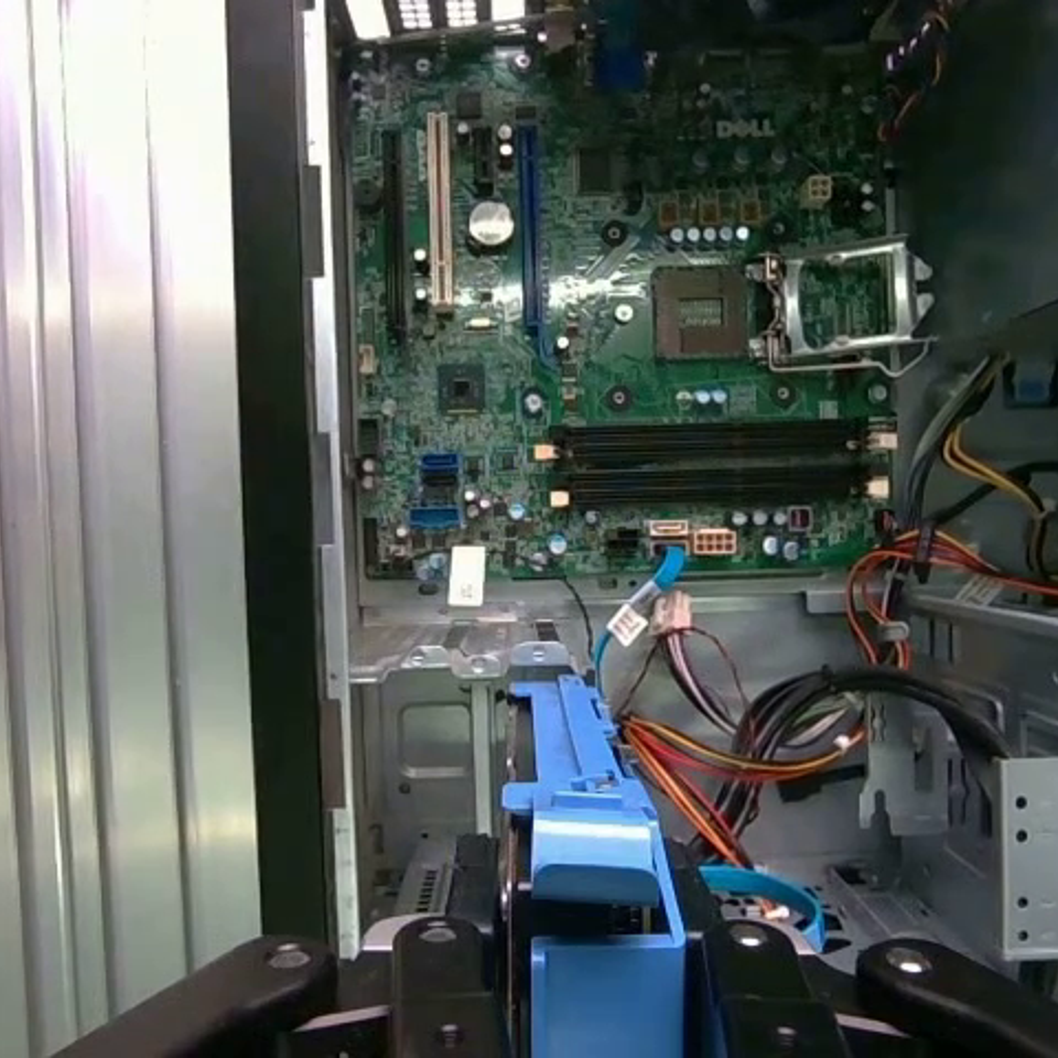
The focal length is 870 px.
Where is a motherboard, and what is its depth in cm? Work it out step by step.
Pixel: (571, 413)
Edge pixels: (617, 91), (623, 571)
Apparent size = √((623 − 617)² + (571 − 91)²) = 480 px
Physical size ≈ 21.8 cm
Distance = focal length × physical size ÷ apparent size = 870 × 21.8 ÷ 480 = 39.5 cm
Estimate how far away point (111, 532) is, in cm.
41.5
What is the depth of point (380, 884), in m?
0.391
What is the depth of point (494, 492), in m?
0.396
